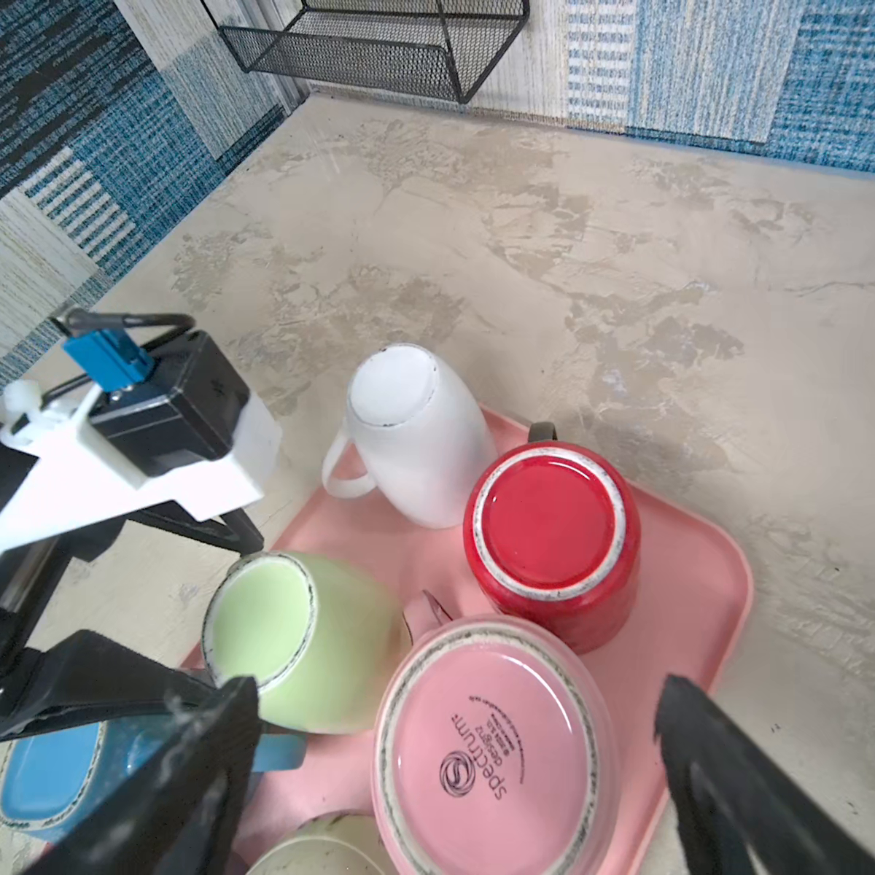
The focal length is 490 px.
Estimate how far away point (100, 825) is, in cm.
6.1
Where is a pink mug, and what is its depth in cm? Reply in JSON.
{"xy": [498, 788], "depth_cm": 16.0}
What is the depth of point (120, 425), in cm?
13.7
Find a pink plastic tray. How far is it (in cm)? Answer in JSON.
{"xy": [678, 636], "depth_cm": 26.8}
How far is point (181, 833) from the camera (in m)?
0.072
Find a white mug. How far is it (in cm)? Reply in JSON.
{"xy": [415, 429], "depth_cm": 25.6}
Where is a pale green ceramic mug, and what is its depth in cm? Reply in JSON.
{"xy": [303, 621], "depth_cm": 21.7}
